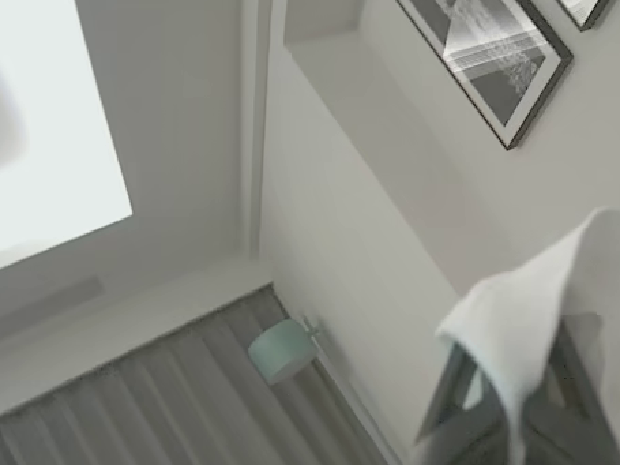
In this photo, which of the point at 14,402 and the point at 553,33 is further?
the point at 14,402

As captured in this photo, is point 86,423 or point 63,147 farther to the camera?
point 86,423

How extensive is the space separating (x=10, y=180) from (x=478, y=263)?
1794mm

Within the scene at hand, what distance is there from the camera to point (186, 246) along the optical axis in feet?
12.367

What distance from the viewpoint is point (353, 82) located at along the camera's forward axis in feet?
7.707

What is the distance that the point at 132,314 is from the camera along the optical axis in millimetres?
3888

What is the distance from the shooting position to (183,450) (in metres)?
3.601

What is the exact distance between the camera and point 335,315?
3.211m

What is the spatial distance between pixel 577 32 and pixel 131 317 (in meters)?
2.971

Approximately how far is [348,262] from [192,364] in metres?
1.436

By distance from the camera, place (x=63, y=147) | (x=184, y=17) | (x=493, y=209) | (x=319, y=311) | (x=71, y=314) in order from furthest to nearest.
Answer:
1. (x=71, y=314)
2. (x=319, y=311)
3. (x=63, y=147)
4. (x=184, y=17)
5. (x=493, y=209)

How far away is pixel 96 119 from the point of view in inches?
108.39

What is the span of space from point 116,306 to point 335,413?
4.184ft

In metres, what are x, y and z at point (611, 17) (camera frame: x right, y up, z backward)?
(0.661, 0.492, -1.403)

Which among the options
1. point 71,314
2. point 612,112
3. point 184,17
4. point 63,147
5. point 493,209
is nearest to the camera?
point 612,112

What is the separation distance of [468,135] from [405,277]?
533 millimetres

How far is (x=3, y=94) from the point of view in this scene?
2.494 metres

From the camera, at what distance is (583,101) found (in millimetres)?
1581

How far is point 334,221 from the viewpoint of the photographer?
2.673 metres

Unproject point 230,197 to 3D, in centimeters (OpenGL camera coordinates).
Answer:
(-36.2, 17.1, -356.0)

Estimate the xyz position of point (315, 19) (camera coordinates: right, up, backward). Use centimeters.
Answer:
(2.8, 69.6, -230.7)

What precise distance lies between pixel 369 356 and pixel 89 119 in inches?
56.44
